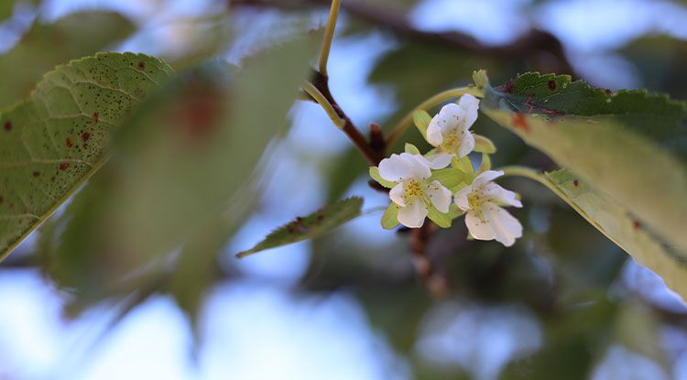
(1) teleop here, will the flower cluster fit between the pads at 6 cm open? Write 1 for yes and 0 for no.
Solution: 1
(2) how wide the brown branch @ (349,124) is?
Solution: 0.3 cm.
(3) how far is the flower cluster @ (447,182) from the brown branch @ (349,124) in real life
Solution: 3.1 cm.
(4) Quick one: depth of the brown branch @ (349,124)?
Solution: 19.5 cm.
